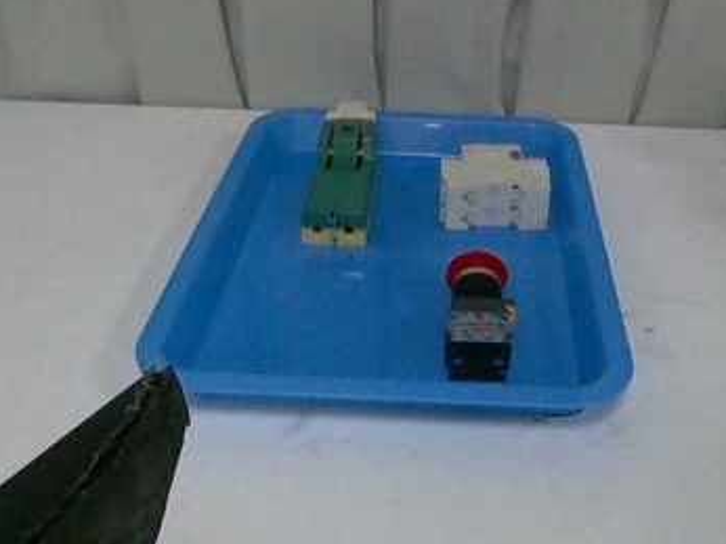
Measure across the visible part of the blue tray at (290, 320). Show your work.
Physical span: about 26.2 cm
Edges: (187, 247), (610, 270)
Apparent span = sqrt((610 - 187)^2 + (270 - 247)^2) = 424 px
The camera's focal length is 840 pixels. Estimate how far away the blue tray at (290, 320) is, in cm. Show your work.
Distance = focal length * physical span / apparent span = 840 * 26.2 / 424 = 51.9 cm
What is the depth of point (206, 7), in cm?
68.9
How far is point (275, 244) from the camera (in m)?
0.58
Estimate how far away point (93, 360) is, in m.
0.48
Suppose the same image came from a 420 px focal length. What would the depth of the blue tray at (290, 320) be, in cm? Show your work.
Distance = focal length * physical span / apparent span = 420 * 26.2 / 424 = 26.0 cm
